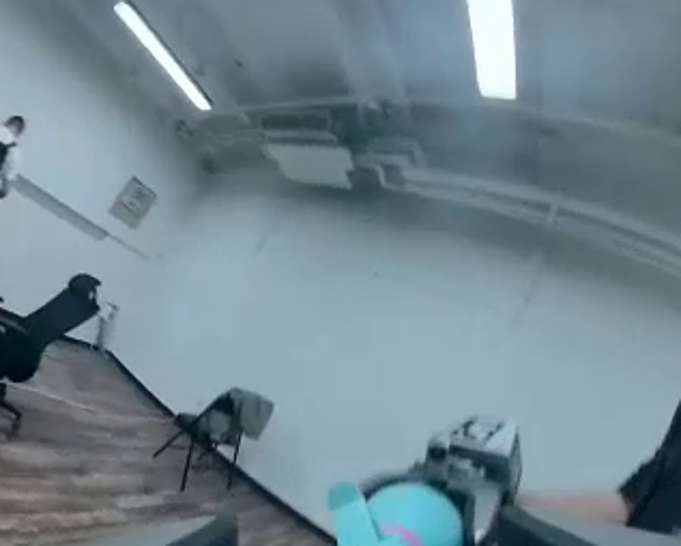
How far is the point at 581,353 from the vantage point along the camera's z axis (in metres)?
2.04

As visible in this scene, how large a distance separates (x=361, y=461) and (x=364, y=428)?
267 mm

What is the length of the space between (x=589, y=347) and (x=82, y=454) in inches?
150.87

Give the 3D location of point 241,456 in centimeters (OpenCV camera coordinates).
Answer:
(-99.1, 171.4, 273.4)

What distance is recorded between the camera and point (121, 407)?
9.548ft

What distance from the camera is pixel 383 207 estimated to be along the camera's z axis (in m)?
3.48

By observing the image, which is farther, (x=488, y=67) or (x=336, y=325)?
(x=336, y=325)

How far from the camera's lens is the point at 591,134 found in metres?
2.23

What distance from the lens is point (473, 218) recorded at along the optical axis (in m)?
2.99

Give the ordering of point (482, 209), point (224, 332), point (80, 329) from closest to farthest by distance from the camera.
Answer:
1. point (482, 209)
2. point (224, 332)
3. point (80, 329)

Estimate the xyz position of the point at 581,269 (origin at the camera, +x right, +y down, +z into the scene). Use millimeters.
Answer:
(1997, -114, 2346)

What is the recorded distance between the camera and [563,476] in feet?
5.49

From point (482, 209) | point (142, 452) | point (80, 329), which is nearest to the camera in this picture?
point (142, 452)

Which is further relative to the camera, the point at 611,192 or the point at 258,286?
the point at 258,286

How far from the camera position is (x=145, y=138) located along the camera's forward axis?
4.22 m

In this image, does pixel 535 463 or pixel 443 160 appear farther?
pixel 443 160

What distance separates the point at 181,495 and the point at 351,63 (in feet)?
12.04

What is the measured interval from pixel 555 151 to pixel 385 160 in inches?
58.16

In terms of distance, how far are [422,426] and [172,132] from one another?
501.2 centimetres

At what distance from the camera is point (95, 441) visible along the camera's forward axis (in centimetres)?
200.7

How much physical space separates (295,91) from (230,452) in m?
3.81

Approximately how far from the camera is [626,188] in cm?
226.2

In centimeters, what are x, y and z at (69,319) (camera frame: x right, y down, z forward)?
(-188.0, 22.4, 192.9)
